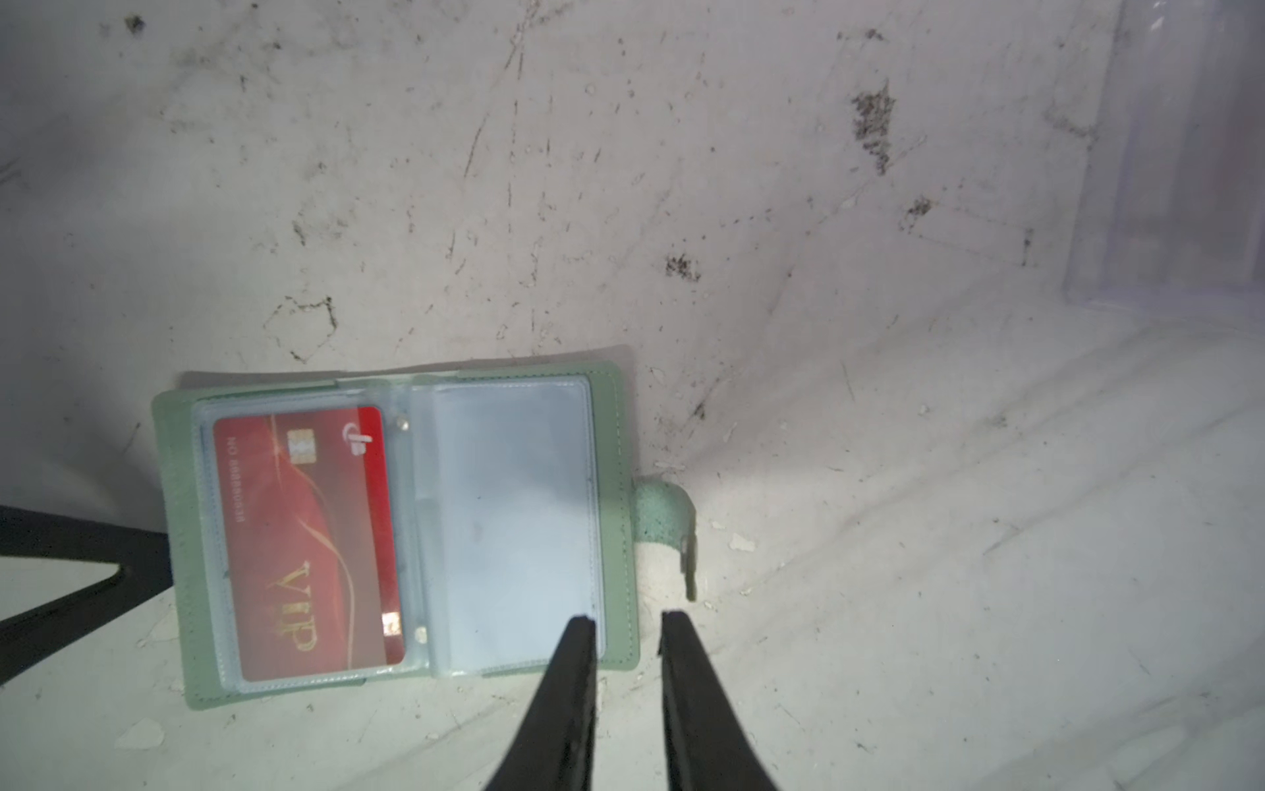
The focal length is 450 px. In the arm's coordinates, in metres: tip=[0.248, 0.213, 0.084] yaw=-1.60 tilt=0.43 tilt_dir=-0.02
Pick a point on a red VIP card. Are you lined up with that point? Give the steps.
Red VIP card: at (305, 496)
Where the gripper would land: (627, 527)
Gap right in the picture ≈ -0.114 m
Gap up in the picture ≈ 0.013 m
Picture right, in the arm's axes = (cos(yaw), sin(yaw)) = (cos(-1.60), sin(-1.60)) = (-0.029, -1.000)
Picture up, in the arm's axes = (-sin(yaw), cos(yaw)) = (1.000, -0.029)
Move = gap right × picture right + gap up × picture up = -0.114 × (-0.029, -1.000) + 0.013 × (1.000, -0.029) = (0.016, 0.114) m
Target = tip + move = (0.248, 0.213) + (0.016, 0.114) = (0.264, 0.327) m
Distance to move = √(0.016² + 0.114²) = 0.115 m
Lined up (within 0.02 m)? 0.115 ≥ 0.02, so no
